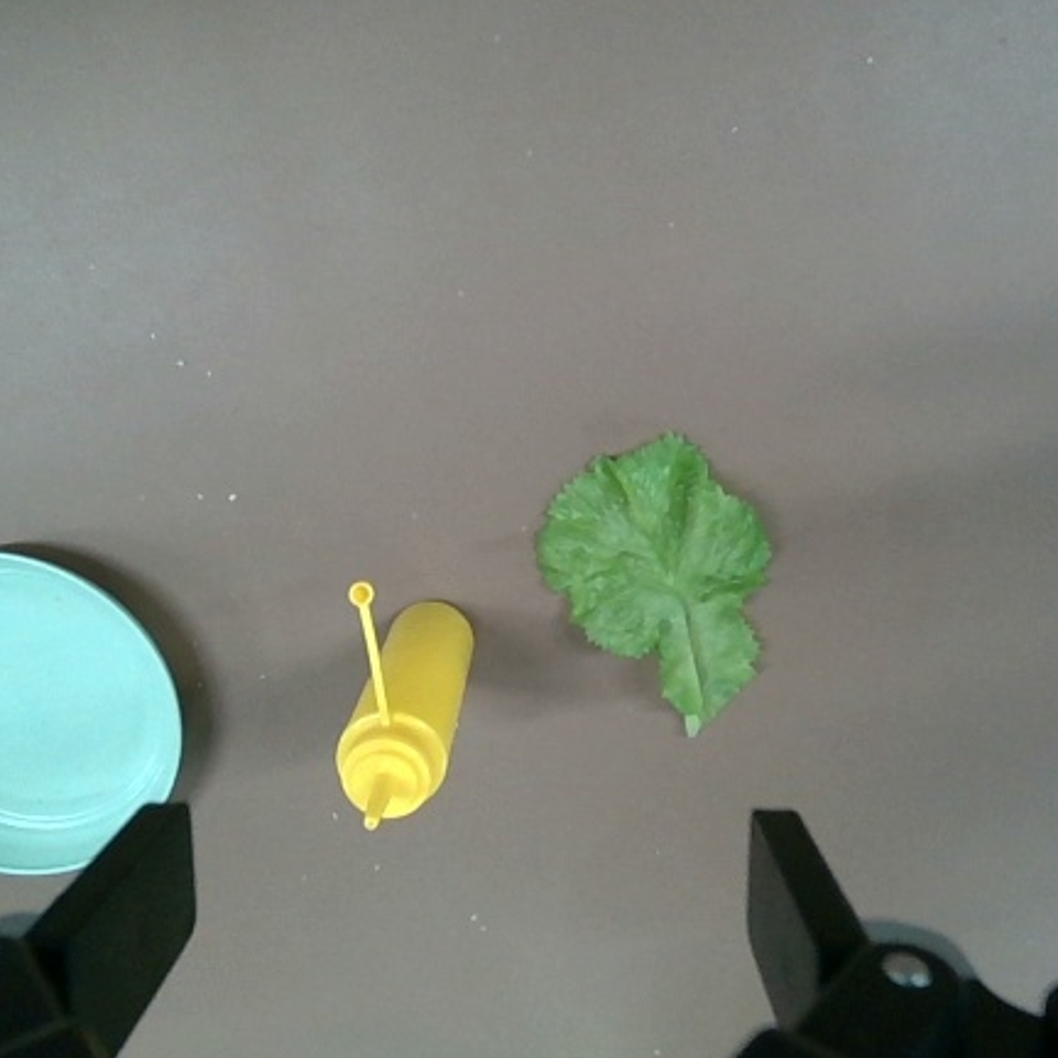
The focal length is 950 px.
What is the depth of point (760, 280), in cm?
49.1
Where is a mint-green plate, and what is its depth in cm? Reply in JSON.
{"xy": [1, 696], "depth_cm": 54.8}
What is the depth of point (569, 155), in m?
0.479
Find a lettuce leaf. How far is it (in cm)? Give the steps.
Pixel: (652, 554)
Endpoints: (581, 475), (756, 667)
Size in pixels = √((756 - 581)² + (667 - 475)²) = 260 px
Actual size ≈ 14.7 cm
Distance = focal length · actual size / size in pixels = 950 · 14.7 / 260 = 53.7 cm
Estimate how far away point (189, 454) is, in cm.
51.8
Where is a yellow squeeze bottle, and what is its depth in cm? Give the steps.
Pixel: (393, 753)
Endpoints: (358, 704), (458, 713)
Size in pixels = √((458 - 358)² + (713 - 704)²) = 100 px
Actual size ≈ 4.5 cm
Distance = focal length · actual size / size in pixels = 950 · 4.5 / 100 = 42.8 cm
